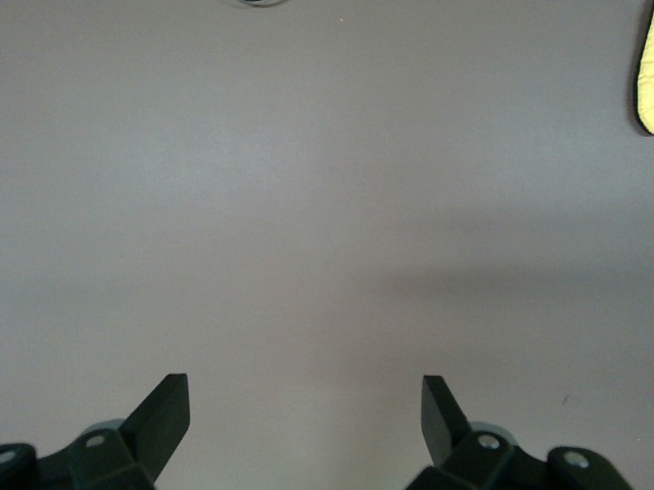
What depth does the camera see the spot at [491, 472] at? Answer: 93 mm.
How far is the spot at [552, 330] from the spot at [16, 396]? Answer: 900 mm.
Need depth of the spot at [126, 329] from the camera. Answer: 649 mm.
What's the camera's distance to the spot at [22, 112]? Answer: 601 mm.
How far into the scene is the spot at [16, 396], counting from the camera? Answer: 676 mm.
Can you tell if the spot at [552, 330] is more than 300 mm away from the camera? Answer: Yep.
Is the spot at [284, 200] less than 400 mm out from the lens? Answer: Nope.
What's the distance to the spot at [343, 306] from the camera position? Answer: 628 mm.
